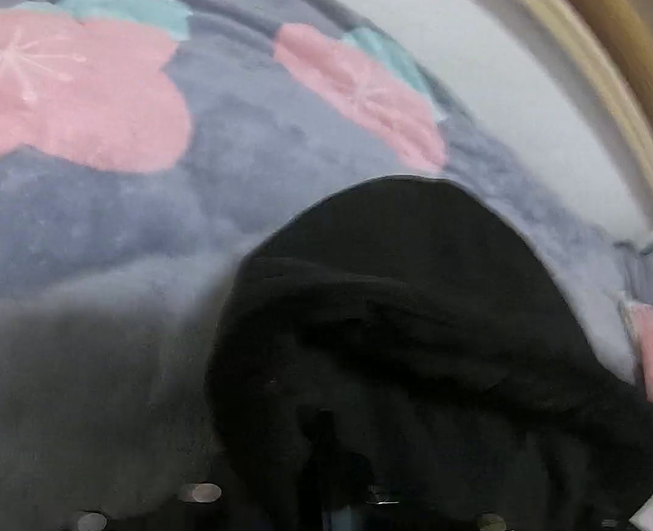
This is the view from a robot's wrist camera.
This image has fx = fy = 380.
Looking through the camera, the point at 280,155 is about 22.9 centimetres away.
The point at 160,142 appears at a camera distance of 17.8 centimetres.
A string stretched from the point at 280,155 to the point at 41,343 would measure 17.5 centimetres.
